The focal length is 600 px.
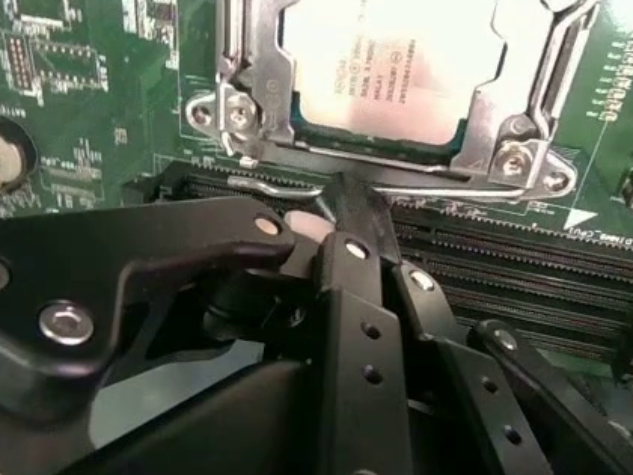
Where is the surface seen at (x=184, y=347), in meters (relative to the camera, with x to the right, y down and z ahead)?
(-0.023, 0.019, 0.105)

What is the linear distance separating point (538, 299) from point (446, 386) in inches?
3.53

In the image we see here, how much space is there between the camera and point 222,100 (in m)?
0.156

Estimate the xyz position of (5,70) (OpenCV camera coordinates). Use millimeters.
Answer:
(-90, -49, 171)

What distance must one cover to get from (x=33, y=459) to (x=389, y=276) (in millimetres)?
79

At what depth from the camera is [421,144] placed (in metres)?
0.149

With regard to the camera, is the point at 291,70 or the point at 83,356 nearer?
the point at 83,356

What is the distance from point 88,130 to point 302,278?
10.0 cm

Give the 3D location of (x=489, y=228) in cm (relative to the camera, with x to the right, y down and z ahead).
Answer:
(4.8, -0.2, 16.5)

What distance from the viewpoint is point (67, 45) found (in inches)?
6.40

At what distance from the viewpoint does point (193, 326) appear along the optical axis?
0.106 m

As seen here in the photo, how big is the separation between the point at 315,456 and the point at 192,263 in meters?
0.039

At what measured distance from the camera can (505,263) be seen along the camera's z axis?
6.64 inches

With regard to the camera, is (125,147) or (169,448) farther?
(125,147)

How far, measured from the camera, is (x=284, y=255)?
0.360ft

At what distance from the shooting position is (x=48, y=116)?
177 mm

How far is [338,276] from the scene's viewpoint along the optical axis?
0.352 ft

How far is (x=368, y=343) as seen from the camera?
8.9 cm

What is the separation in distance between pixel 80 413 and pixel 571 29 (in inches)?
4.82

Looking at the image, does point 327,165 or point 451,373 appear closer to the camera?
point 451,373

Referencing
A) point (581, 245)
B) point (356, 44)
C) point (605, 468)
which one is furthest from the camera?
point (581, 245)

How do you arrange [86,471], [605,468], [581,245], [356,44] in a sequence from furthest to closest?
[581,245]
[356,44]
[605,468]
[86,471]

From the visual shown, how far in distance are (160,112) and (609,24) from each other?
0.115 meters
